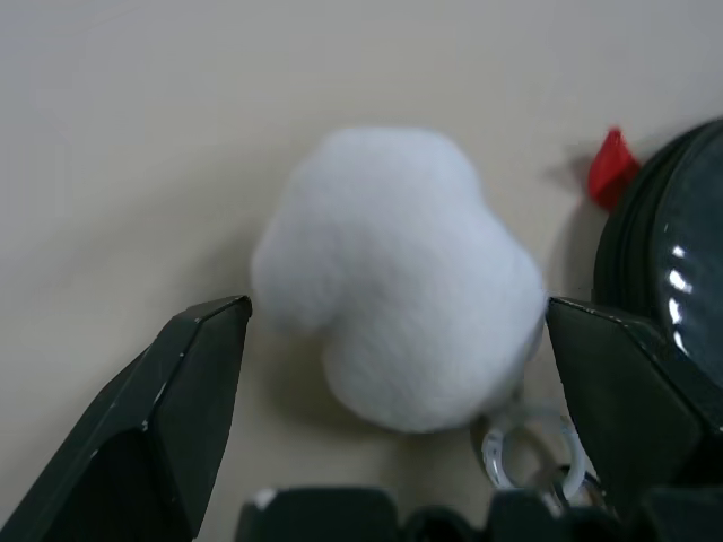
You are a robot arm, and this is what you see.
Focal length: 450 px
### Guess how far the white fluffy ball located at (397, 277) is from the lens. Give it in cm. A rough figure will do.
approx. 8 centimetres

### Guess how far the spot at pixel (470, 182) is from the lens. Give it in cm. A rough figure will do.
approx. 9 centimetres

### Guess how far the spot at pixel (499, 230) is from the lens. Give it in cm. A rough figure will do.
approx. 9 centimetres

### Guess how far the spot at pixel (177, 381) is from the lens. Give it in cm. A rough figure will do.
approx. 6 centimetres

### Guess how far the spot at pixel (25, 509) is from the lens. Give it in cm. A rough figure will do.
approx. 5 centimetres

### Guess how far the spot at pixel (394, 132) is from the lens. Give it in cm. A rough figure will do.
approx. 9 centimetres

